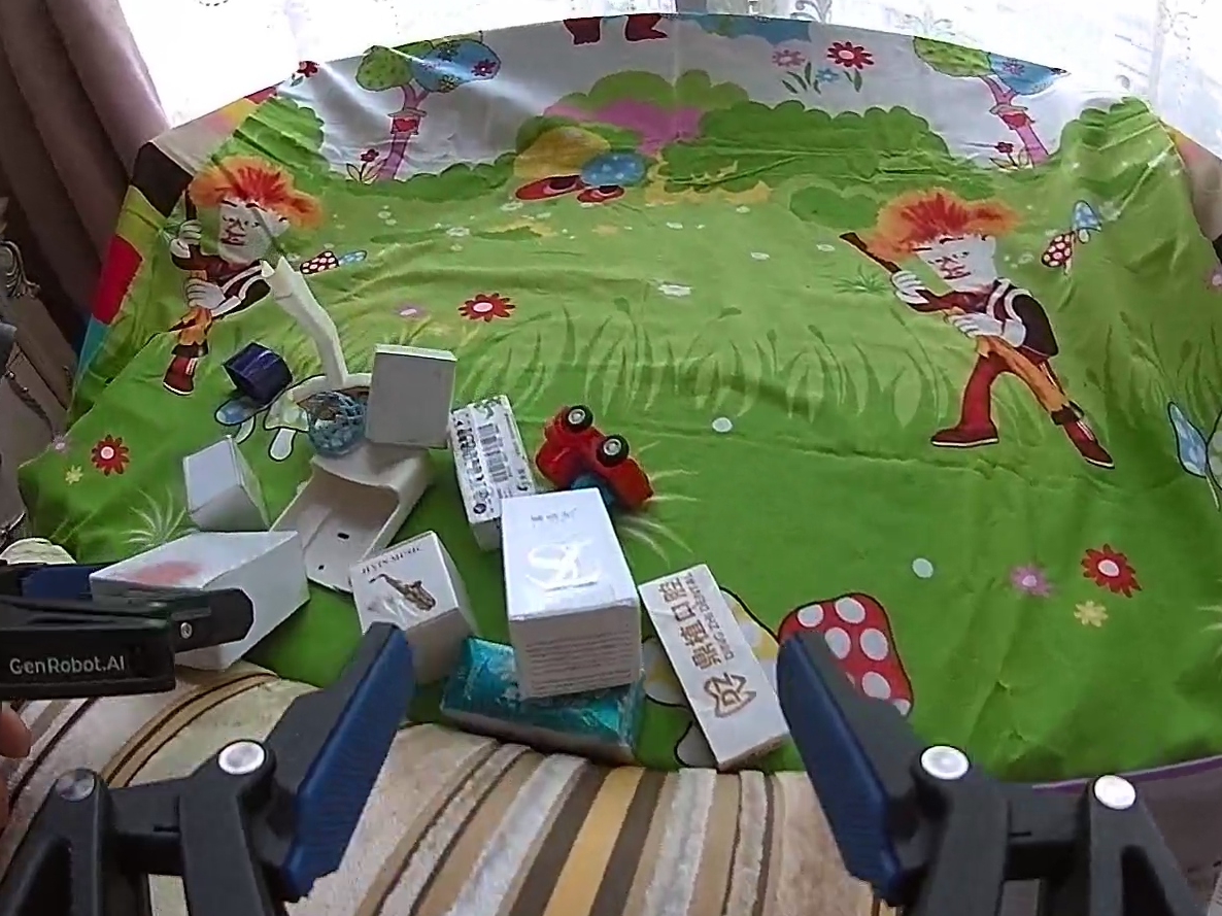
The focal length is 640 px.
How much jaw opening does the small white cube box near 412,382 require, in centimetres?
3.9 centimetres

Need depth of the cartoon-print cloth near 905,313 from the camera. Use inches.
14.4 inches

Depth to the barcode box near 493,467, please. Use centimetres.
28.8 centimetres

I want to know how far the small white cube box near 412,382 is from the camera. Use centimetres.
28.9 centimetres

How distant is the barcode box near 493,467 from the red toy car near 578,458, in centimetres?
4.0 centimetres

